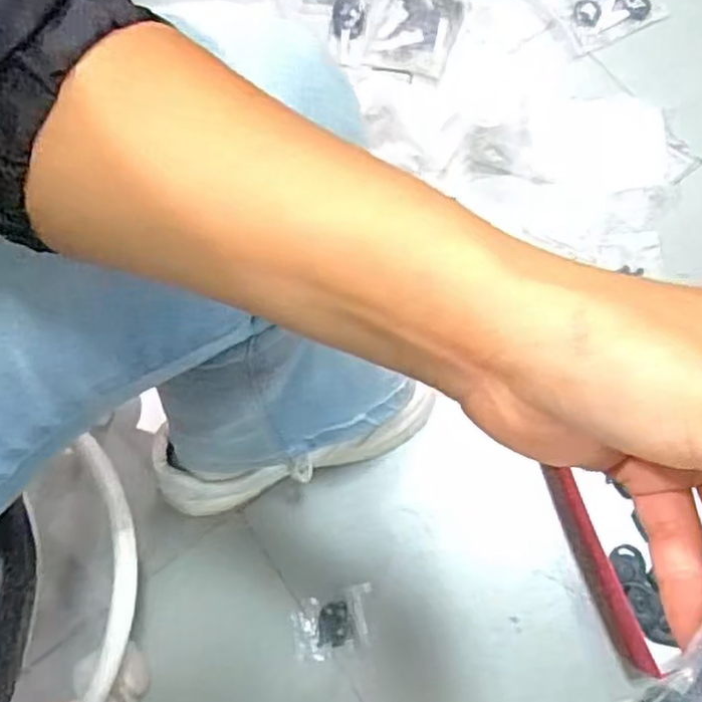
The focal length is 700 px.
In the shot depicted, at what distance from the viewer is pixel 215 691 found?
0.621m

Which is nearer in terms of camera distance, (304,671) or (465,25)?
(304,671)

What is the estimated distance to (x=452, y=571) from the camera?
61.2 centimetres

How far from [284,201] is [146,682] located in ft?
1.773

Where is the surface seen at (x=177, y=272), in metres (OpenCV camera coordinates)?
(-0.050, -0.023, 0.208)

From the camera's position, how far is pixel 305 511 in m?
0.643

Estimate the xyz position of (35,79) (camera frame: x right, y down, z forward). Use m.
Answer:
(-0.081, -0.071, 0.185)

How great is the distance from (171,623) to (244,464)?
200mm

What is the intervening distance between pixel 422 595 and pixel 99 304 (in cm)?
44.6

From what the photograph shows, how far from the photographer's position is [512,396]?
0.543ft

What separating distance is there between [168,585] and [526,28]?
685 mm

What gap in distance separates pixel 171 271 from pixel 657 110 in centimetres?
70.3

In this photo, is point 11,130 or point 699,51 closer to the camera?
point 11,130

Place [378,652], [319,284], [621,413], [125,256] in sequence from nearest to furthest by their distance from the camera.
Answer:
1. [621,413]
2. [319,284]
3. [125,256]
4. [378,652]

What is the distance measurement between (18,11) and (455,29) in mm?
681

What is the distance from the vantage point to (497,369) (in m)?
0.162

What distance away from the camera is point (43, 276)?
254 mm

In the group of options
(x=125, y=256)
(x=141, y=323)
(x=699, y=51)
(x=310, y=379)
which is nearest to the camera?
(x=125, y=256)

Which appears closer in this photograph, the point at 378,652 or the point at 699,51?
the point at 378,652

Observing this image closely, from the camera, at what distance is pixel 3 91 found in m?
0.186

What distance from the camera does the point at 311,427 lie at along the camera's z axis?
0.510 meters

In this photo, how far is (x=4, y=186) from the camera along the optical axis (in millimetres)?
198

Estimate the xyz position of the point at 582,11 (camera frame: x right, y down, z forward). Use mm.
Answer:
(272, -399, 769)
